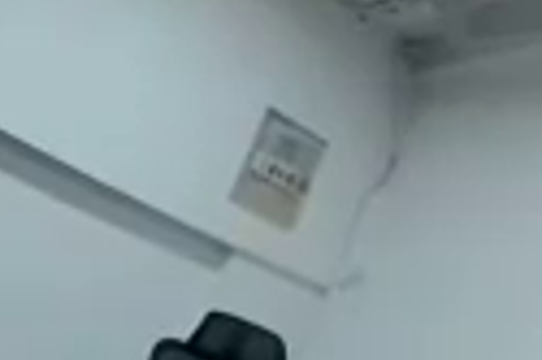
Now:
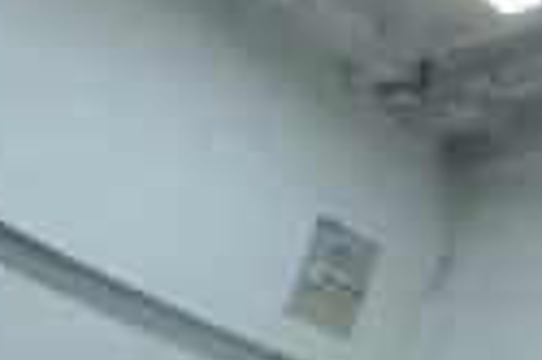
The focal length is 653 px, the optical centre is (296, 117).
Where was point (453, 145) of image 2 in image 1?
[407, 45]
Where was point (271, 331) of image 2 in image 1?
[213, 219]
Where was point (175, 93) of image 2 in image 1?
out of view
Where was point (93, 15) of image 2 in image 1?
out of view
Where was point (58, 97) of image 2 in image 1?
out of view
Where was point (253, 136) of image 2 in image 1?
[204, 23]
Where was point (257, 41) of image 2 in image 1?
out of view
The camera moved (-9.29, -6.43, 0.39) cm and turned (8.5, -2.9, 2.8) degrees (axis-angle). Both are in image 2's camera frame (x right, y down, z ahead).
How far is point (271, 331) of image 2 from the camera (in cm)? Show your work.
Same point in image 1: (213, 219)
Lens distortion: too large to triangulate
Estimated depth ~ 314.9 cm
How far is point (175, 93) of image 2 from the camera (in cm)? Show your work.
Same point in image 1: out of view, so can't triangulate
Estimated depth ~ 311.7 cm
